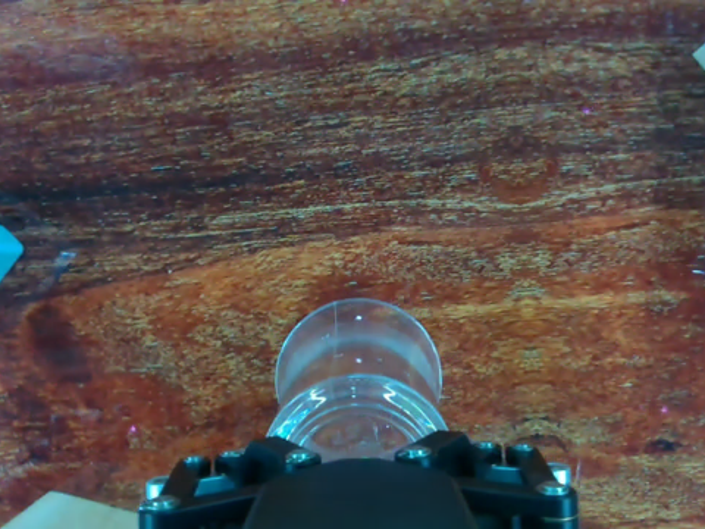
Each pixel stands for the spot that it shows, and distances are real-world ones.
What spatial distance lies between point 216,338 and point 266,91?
0.152 meters

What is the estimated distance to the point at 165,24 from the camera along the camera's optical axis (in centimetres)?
40.4

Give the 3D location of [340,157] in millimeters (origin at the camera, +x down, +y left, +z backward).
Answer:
(-64, 8, -401)

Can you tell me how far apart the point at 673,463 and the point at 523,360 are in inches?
4.28

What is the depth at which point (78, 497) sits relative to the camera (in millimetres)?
408

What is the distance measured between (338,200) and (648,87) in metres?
0.196

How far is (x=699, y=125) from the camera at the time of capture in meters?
0.395

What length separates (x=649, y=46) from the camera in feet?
1.296

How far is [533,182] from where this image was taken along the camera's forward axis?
39.8cm

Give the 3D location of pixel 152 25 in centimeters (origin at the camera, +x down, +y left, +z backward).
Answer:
(-14.3, 12.0, -40.4)

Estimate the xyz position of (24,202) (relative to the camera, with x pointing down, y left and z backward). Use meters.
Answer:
(-0.038, 0.199, -0.408)

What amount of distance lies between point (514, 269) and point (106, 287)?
9.76 inches

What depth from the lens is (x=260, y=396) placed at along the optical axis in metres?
0.404

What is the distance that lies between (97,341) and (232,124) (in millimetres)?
156

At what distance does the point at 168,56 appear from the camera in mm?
403

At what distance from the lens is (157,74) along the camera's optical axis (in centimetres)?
40.4

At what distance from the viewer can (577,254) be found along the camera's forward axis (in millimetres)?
397

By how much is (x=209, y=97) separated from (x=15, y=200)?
0.437ft
